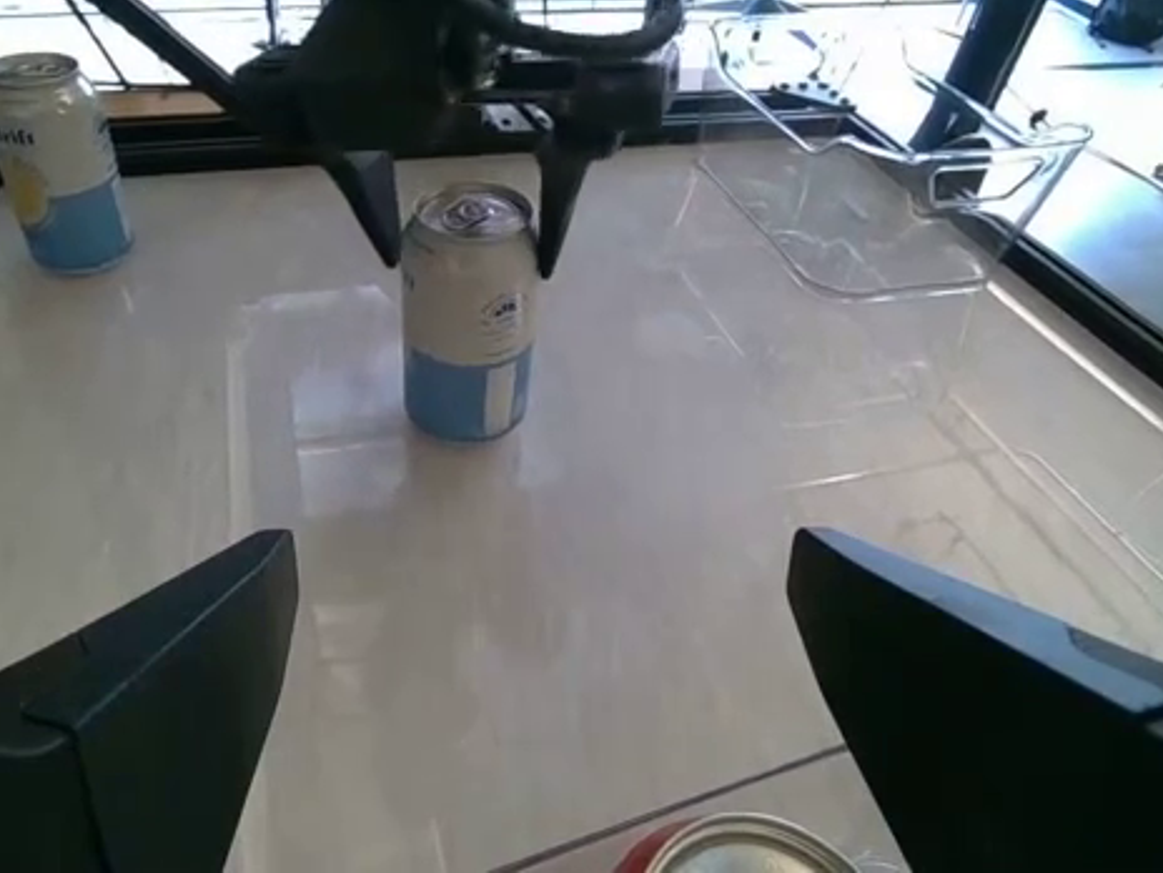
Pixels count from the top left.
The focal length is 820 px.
The distance from the camera to the can at (46, 124) is 46.1 centimetres.
The can at (46, 124) is roughly 6.3 centimetres across.
